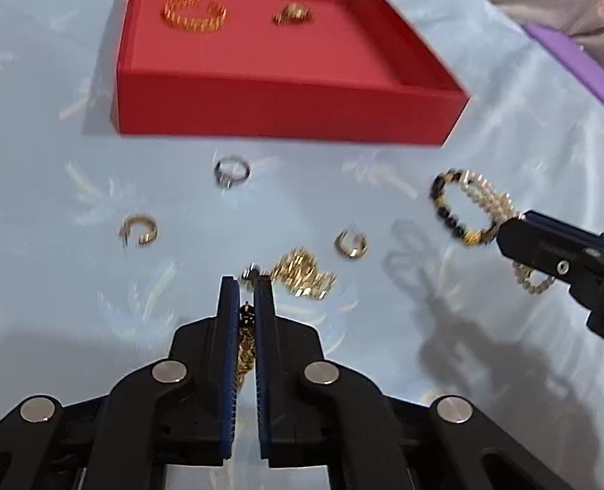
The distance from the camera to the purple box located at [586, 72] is 587 mm.
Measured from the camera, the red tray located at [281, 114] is 256 mm away.
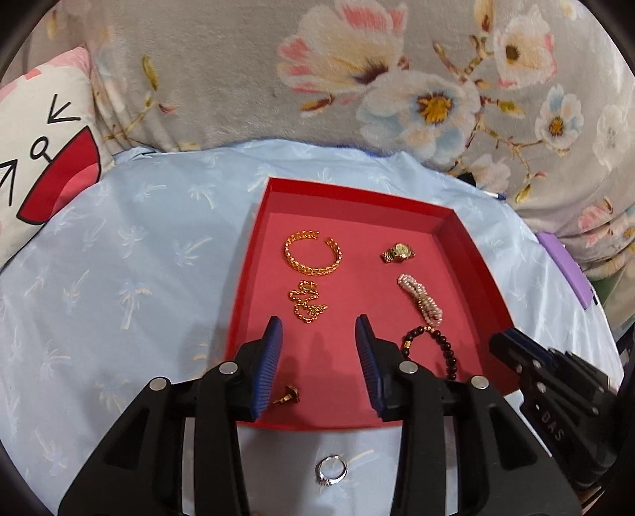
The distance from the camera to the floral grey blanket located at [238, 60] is 258 mm.
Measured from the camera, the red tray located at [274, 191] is 271 mm away.
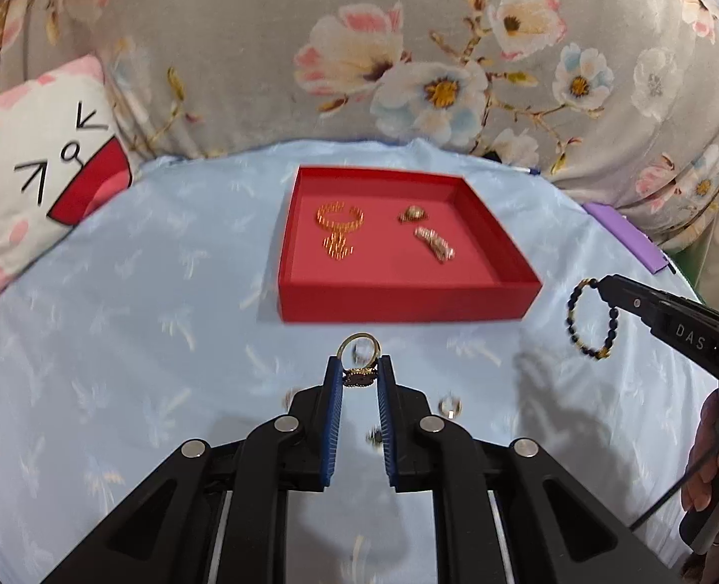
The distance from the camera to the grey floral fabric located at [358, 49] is 389 mm.
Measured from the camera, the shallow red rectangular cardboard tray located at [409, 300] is 251 mm away.
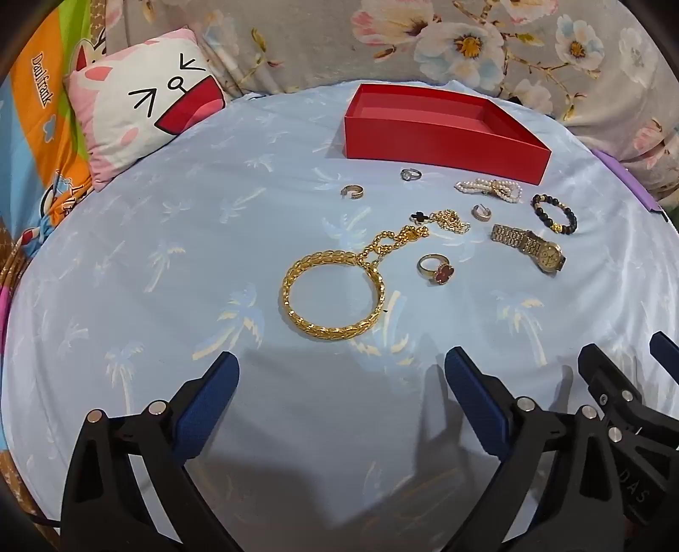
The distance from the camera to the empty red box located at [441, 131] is 221 mm.
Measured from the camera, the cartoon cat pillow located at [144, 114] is 323 mm away.
